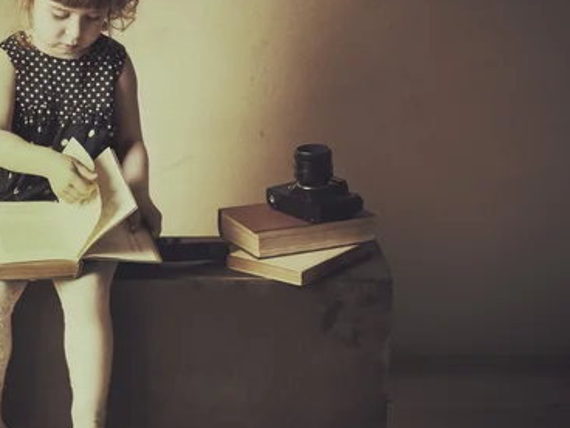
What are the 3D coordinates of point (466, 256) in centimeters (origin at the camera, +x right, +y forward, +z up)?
(35, 247, -8)

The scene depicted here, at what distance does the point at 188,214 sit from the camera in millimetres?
2396

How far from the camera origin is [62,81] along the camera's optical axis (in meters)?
1.92

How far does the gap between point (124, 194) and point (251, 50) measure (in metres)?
0.60

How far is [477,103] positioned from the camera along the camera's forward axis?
236 centimetres

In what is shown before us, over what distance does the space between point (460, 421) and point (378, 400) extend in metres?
0.44

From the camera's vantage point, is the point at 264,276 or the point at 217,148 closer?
the point at 264,276

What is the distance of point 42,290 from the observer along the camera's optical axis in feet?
6.02

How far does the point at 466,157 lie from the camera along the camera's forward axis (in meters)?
2.40

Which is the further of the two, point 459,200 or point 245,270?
point 459,200

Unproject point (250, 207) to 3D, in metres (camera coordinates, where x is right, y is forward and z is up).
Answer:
(-0.05, 1.99, 0.01)

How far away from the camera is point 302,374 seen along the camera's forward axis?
74.7 inches

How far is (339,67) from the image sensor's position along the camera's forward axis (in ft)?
7.63

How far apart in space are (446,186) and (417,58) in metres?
0.26

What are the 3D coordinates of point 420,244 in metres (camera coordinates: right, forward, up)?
(0.26, 2.45, -0.06)

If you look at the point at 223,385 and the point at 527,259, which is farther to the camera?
the point at 527,259

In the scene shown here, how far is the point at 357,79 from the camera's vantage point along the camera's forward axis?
233cm

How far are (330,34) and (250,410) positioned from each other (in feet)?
2.43

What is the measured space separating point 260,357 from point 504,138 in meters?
0.76

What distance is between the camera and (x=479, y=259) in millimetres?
2470

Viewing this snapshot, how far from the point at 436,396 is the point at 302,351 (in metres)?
0.59
